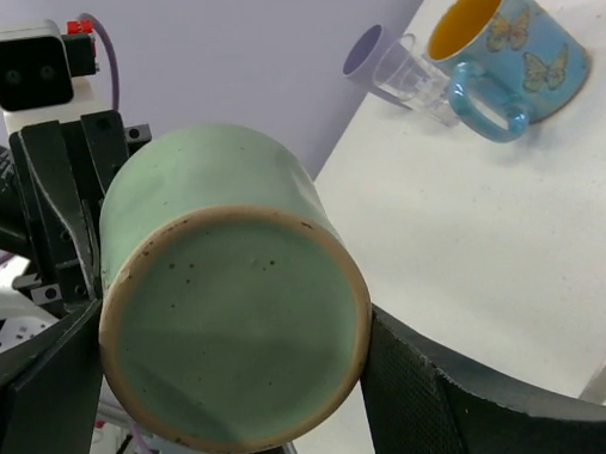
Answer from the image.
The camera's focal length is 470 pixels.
Query: Suppose scene points in front of the lens get negative z values. Which object's z is the maximum of the two, the cup at 237,318 or the blue mug at 502,49?
Result: The cup.
Query: If this camera image were flipped horizontally twice, which side of the blue mug at 502,49 would the cup at 237,318 be on: right or left?
Result: Left.
Query: If the cup at 237,318 were knocked directly away from the blue mug at 502,49, would it slide toward the left or right edge of the picture?
Result: Left.
Query: If depth keying removed only the more distant of the blue mug at 502,49 and the cup at 237,318, would the cup at 237,318 disappear from the picture?
Result: No.
